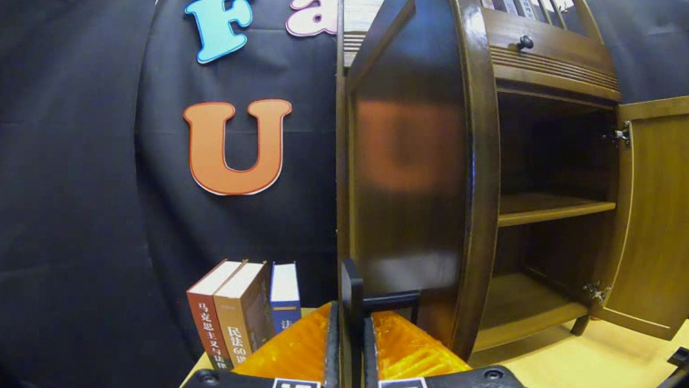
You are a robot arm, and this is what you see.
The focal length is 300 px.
Compute the norm of the vector from the point at 275,351 to the point at 345,24. Report lengths in millimeters. No need to be exact. Digits only. -> 381
What's the z-distance of the point at 275,351 from the camera? Report lengths in millimeters. No need to be exact. Digits only. -> 95
What's the distance to the point at 345,24 from the camera position? Report lengths in millimeters. No need to be exact. Digits only. -> 311
depth from camera for the point at 296,259
Report lengths in millimeters. No need to be exact. Digits only. -> 797
Ranking the point at 544,4 and the point at 357,126 by distance from the camera, which comes out farther? -> point at 544,4
